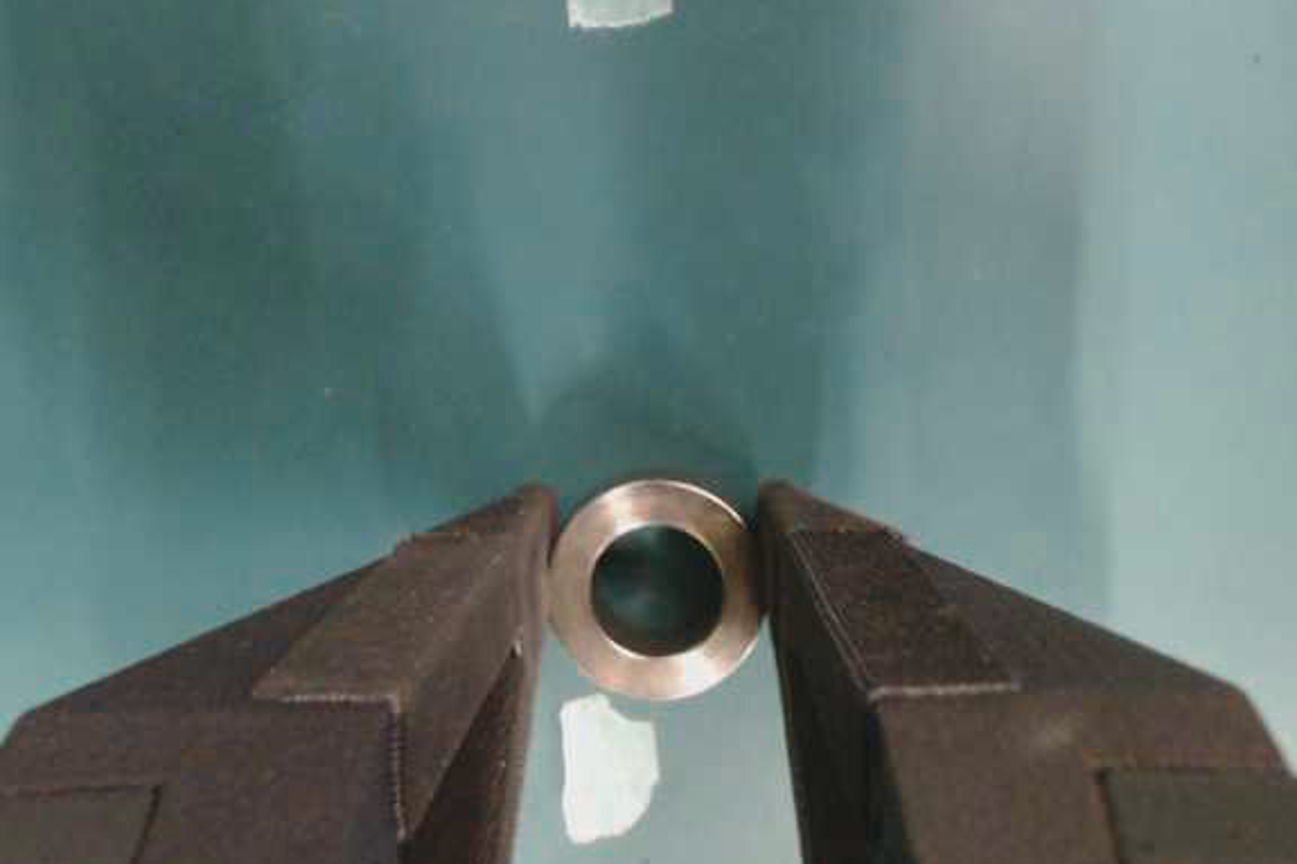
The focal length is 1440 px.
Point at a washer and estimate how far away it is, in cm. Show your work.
Position in the image: (643, 504)
Edges: (655, 479), (655, 698)
Span in pixels = 698 - 479 = 219 px
Real span ≈ 2.1 cm
Distance from the camera = focal length * real span / span in pixels = 1440 * 2.1 / 219 = 13.8 cm
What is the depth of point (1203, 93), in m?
0.138
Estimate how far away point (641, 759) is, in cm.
14.8
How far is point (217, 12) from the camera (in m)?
0.133
